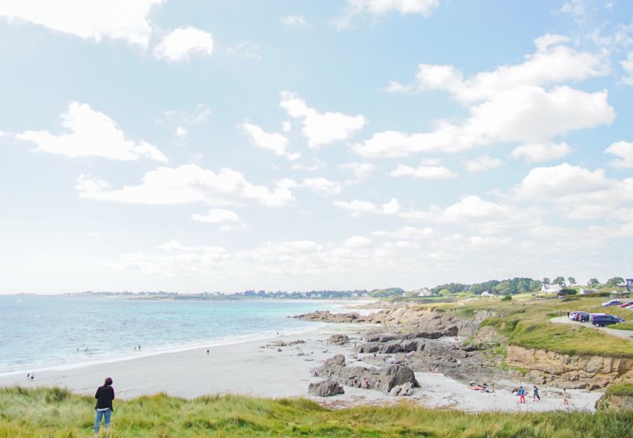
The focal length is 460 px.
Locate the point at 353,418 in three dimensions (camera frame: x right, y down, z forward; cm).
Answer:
(137, 879, 2040)

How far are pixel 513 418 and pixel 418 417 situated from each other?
361cm

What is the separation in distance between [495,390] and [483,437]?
18.6 m

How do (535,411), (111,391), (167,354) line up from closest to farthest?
(111,391) < (535,411) < (167,354)

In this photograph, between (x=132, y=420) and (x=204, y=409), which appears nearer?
(x=132, y=420)

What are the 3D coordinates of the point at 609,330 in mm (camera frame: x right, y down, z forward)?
(26378, 10514, 47820)

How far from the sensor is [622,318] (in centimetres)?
5563

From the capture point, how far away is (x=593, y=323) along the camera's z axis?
52.7 metres

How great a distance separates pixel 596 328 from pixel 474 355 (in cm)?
1102

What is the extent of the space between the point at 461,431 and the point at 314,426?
212 inches

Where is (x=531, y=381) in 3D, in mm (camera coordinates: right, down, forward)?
(15716, 12489, 37992)

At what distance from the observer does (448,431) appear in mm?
18051

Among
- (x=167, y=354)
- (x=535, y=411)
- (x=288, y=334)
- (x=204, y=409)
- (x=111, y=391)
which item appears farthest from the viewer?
(x=288, y=334)

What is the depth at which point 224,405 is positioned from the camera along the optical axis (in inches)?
783

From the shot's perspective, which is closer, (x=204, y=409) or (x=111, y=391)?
(x=111, y=391)

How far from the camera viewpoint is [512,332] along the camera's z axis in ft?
191

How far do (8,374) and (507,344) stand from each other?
47403 millimetres

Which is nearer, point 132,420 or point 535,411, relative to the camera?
point 132,420

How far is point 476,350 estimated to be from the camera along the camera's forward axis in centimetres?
5514

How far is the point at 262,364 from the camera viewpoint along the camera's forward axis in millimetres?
45657

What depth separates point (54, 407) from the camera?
16801 millimetres

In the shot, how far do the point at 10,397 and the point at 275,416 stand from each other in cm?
1150

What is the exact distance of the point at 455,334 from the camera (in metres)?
73.5
